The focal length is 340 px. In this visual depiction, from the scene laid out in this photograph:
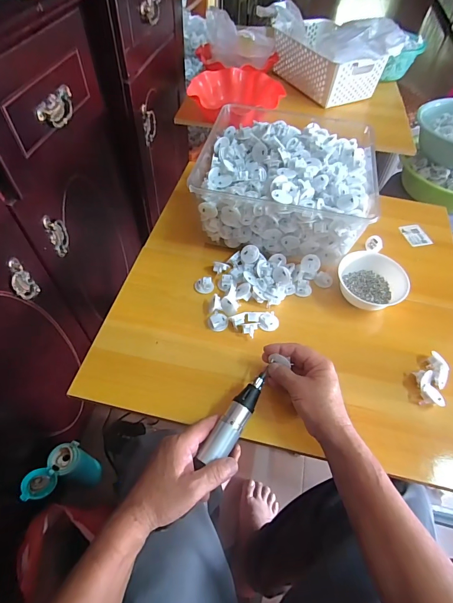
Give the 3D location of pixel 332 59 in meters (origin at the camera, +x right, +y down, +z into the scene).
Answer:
(0.248, -0.565, 0.789)

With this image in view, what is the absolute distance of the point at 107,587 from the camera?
0.32 metres

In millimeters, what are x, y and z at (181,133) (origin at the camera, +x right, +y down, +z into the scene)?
(-133, -502, 1010)

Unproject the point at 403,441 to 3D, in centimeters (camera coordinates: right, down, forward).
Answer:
(24.5, 19.4, 47.0)

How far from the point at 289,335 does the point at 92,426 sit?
0.62 m

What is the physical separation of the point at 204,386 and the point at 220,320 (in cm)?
10.7

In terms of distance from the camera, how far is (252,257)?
23.47 inches

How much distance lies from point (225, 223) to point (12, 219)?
32.8cm

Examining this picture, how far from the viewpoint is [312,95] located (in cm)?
89.7

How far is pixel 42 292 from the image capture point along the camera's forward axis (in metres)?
0.61

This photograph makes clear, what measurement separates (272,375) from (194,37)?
1.10m

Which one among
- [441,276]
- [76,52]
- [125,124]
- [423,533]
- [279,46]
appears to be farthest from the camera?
[279,46]

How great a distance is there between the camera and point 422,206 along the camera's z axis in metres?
0.71

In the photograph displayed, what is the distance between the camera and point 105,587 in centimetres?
31.3

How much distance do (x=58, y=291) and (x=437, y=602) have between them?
2.239 feet

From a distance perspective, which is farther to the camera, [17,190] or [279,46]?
[279,46]

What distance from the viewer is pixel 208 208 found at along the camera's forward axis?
56.4 centimetres

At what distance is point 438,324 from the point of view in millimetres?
576

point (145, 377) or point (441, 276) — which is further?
point (441, 276)

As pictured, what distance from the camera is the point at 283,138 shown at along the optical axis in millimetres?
602

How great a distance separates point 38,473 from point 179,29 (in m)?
1.04

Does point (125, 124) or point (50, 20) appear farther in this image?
point (125, 124)

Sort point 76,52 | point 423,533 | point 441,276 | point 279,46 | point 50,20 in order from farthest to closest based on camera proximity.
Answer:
point 279,46
point 441,276
point 76,52
point 50,20
point 423,533
